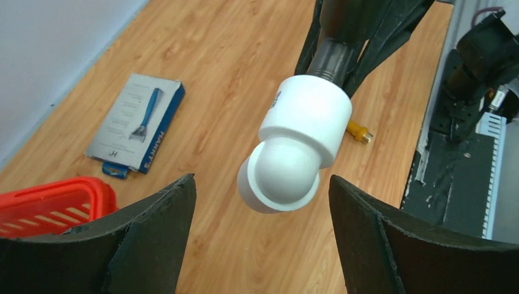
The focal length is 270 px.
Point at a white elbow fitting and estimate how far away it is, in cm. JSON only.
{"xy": [307, 119], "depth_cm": 10.5}
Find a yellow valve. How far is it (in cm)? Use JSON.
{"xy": [355, 130], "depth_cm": 46.3}
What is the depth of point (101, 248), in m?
0.061
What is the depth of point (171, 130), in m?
0.517
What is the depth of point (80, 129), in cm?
53.7
